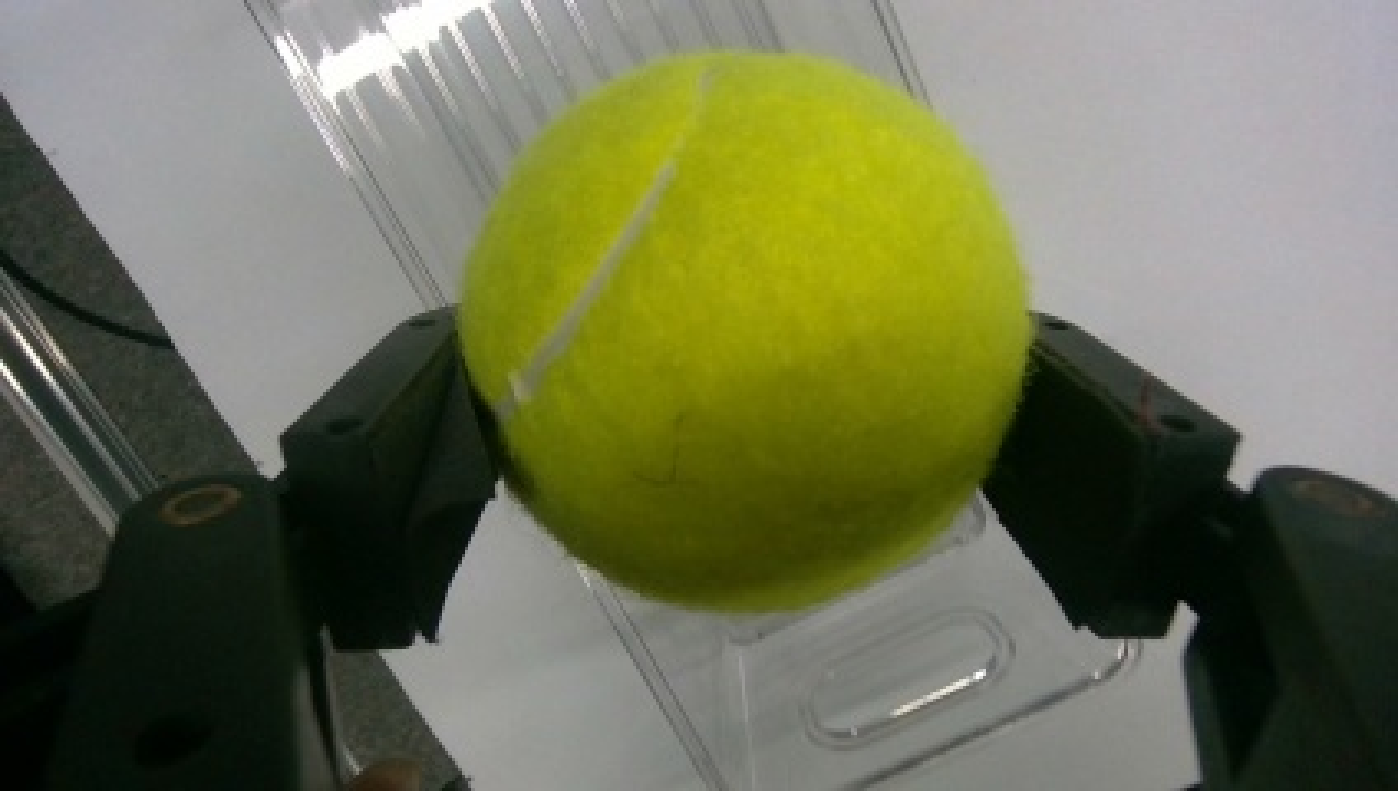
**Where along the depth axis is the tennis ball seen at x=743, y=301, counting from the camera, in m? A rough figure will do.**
The tennis ball seen at x=743, y=301 appears at a camera distance of 0.06 m.

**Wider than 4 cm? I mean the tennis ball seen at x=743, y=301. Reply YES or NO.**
YES

